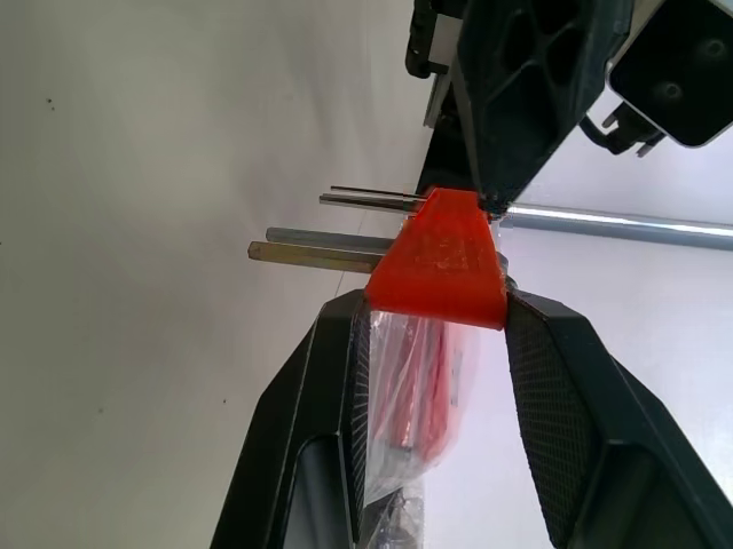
[INFO] straight-line distance the point at (341,420) to the holder seen at (442,261): 4.8 cm
[INFO] straight-line distance the point at (364,316) to the point at (356,365): 1.9 cm
[INFO] straight-line distance the point at (416,238) to the point at (548,126): 3.7 cm
